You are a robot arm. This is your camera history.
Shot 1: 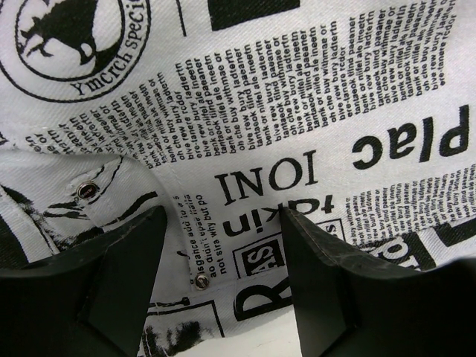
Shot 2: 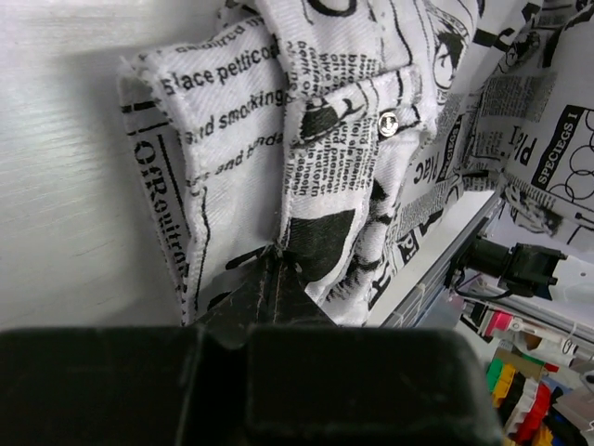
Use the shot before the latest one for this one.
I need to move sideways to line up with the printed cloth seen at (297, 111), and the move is 3.3 cm right.
